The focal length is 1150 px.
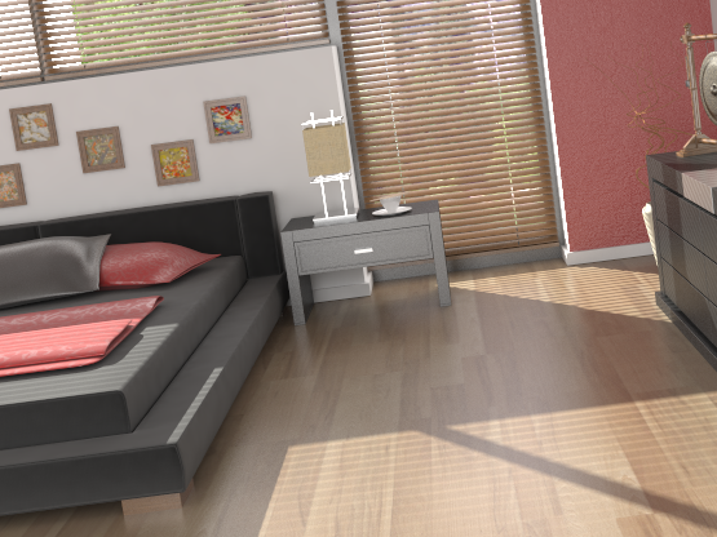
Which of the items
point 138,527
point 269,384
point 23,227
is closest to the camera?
point 138,527

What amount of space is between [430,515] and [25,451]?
1169 millimetres

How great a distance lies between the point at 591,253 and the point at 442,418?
218cm

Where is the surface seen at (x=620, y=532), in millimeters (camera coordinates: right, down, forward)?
(595, 598, 2613)

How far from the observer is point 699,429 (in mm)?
3156

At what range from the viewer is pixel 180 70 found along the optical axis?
5.37 meters

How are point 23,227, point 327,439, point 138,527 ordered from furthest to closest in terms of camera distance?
point 23,227, point 327,439, point 138,527

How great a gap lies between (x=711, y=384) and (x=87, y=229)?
9.92 ft

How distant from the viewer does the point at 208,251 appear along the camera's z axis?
5.34 metres

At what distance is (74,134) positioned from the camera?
546 cm

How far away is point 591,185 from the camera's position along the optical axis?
547cm

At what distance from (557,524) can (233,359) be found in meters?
1.59

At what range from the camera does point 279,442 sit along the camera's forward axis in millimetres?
3598

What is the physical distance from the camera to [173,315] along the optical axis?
4175 millimetres

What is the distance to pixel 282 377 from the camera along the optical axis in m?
4.32

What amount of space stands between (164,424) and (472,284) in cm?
239

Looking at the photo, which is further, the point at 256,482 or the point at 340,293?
the point at 340,293

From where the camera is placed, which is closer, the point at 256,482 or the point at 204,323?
the point at 256,482

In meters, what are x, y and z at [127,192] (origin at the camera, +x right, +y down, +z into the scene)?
(-1.09, -0.36, 5.50)

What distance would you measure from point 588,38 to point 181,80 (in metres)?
1.93

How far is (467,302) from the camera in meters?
5.07

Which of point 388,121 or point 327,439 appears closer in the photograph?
point 327,439

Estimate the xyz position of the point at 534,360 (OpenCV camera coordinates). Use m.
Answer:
(0.62, 0.32, 4.04)
